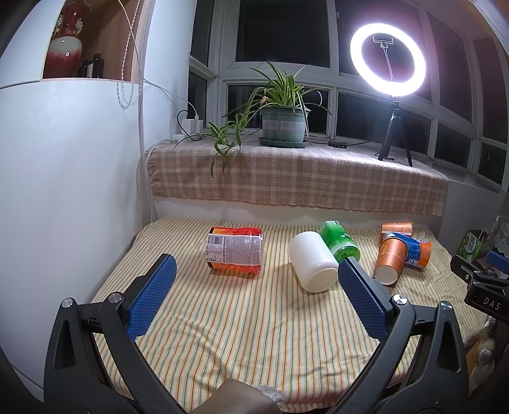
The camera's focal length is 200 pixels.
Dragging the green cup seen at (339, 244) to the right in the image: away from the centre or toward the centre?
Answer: away from the centre
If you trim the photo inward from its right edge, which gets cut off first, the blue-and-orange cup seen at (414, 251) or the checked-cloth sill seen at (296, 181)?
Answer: the blue-and-orange cup
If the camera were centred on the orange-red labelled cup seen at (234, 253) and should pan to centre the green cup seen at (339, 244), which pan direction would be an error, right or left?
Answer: left
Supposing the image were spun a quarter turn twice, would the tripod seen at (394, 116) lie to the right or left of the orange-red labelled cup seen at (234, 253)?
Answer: left
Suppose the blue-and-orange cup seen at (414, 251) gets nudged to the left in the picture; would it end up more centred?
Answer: yes
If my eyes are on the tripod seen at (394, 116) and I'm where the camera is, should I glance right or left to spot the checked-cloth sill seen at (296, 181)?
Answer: left
